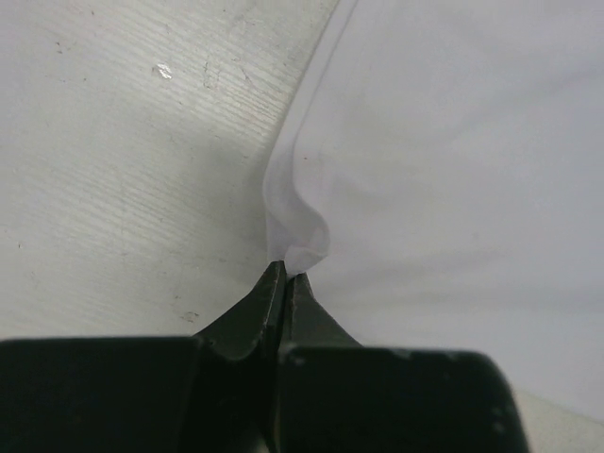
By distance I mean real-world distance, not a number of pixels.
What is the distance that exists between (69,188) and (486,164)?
0.214 meters

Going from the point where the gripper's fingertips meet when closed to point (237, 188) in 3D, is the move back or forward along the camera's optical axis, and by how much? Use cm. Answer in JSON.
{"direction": "forward", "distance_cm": 3.4}

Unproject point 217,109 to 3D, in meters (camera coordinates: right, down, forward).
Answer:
(-0.039, -0.057, 0.173)

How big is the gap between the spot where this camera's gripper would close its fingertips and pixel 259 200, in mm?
51

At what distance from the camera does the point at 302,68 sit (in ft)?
0.578

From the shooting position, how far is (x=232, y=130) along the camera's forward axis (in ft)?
0.579

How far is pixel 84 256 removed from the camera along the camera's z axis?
0.578 ft

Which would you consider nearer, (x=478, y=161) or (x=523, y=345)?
(x=478, y=161)

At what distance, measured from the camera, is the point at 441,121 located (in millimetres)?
195

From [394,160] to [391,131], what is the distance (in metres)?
0.015

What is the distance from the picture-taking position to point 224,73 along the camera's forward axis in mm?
170

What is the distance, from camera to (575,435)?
26.8cm

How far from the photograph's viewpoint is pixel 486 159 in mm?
205

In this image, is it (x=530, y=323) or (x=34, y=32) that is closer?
(x=34, y=32)

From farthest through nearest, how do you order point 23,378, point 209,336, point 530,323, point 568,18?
1. point 530,323
2. point 568,18
3. point 209,336
4. point 23,378

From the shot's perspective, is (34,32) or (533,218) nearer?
(34,32)

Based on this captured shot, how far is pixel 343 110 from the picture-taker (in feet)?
0.604

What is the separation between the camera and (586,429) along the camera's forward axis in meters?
0.269

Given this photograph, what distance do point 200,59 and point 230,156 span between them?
45 millimetres

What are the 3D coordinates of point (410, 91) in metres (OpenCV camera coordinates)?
(0.056, -0.071, 0.188)

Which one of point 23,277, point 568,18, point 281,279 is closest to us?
point 281,279

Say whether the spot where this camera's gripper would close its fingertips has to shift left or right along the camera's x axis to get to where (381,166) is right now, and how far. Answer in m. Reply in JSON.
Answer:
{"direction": "right", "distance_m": 0.048}

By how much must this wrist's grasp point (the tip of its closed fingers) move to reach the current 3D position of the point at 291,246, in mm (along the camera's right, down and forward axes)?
(0, -9, 43)

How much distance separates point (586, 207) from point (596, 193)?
0.010 metres

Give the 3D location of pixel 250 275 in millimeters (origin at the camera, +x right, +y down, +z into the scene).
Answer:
(-26, 23, 194)

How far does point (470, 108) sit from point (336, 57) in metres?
0.078

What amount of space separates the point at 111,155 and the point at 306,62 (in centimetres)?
10.0
